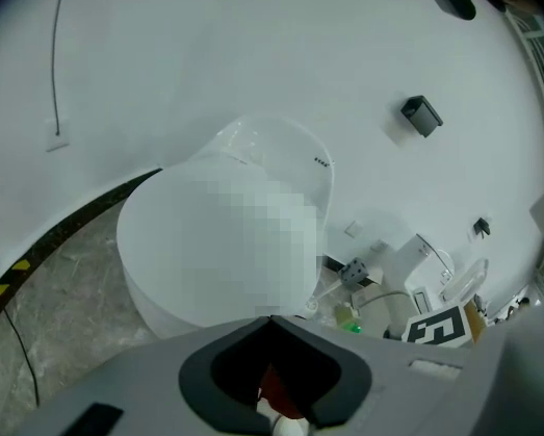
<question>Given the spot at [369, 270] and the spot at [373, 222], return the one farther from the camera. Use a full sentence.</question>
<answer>Ranking the spot at [369, 270] and the spot at [373, 222] by depth, the farther comes out as the spot at [369, 270].</answer>
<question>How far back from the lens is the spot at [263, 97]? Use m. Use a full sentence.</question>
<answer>The camera sees the spot at [263, 97] at a depth of 0.672 metres.</answer>
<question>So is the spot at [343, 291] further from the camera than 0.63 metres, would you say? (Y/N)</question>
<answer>Y</answer>
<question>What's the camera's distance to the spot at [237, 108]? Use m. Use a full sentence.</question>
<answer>Along the camera's viewing axis, the spot at [237, 108] is 0.712 metres out.</answer>
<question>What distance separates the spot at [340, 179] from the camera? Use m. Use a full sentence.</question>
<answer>The range from the camera to the spot at [340, 179] is 0.799 metres.</answer>
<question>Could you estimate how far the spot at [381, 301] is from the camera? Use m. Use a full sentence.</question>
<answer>The estimated depth of the spot at [381, 301] from the camera is 0.717 metres.</answer>
